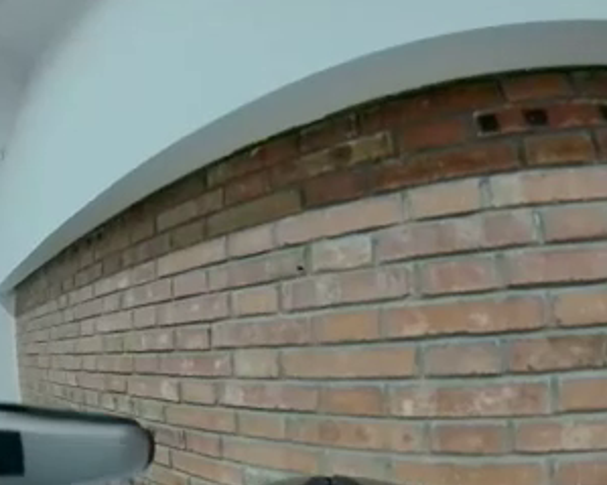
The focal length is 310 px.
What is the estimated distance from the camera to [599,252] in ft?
1.02

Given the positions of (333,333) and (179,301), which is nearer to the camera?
(333,333)

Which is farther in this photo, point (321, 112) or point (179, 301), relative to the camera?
point (179, 301)

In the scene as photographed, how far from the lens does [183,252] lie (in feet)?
2.23

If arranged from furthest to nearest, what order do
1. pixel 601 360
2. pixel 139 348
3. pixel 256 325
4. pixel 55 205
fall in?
pixel 55 205 > pixel 139 348 > pixel 256 325 > pixel 601 360

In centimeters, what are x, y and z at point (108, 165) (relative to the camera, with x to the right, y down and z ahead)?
(-44.1, -19.3, 66.5)

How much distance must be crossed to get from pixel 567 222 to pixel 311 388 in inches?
18.11

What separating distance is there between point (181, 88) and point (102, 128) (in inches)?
12.21

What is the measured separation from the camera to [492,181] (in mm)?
405

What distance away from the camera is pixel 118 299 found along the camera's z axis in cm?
79.4

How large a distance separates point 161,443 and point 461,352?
710 mm

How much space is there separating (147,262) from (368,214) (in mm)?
568

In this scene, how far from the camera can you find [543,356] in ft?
1.02

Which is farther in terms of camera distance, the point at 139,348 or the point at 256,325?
the point at 139,348

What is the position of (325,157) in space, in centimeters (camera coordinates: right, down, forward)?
(3.8, -15.0, 54.8)

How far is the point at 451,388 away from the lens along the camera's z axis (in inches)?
14.09

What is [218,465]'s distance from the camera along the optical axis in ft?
1.68

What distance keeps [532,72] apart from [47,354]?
68.88 inches

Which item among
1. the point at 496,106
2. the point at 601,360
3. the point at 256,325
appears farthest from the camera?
the point at 256,325

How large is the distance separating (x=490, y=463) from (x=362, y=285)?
0.33 metres

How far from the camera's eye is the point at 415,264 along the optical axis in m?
0.43

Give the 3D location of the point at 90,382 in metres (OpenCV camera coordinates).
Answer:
(-0.709, 0.411, 0.824)

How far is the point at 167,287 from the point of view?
68.7 cm
